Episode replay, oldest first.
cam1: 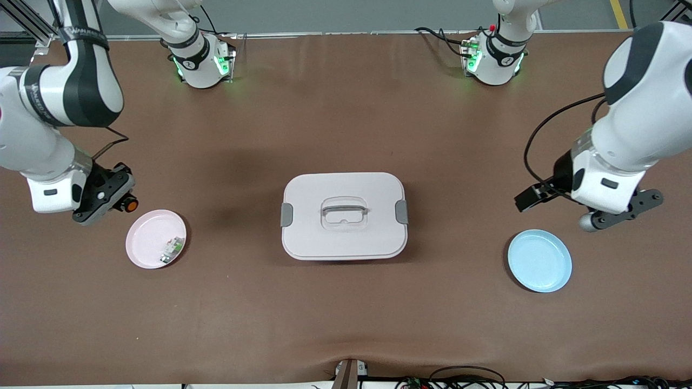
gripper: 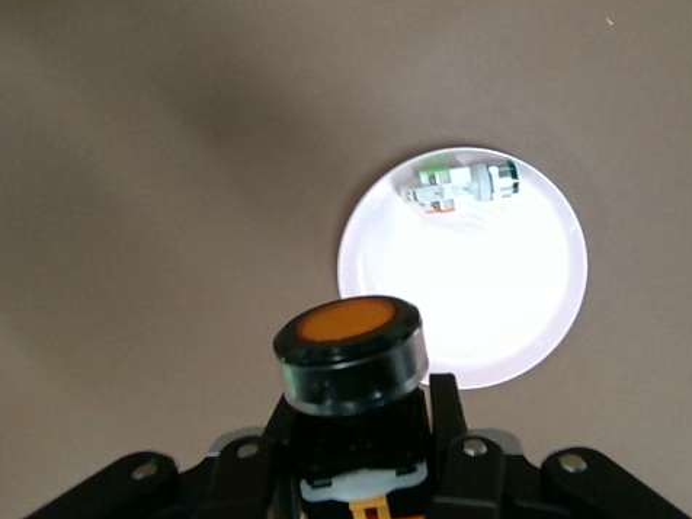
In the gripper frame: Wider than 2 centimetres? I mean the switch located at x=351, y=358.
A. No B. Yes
B

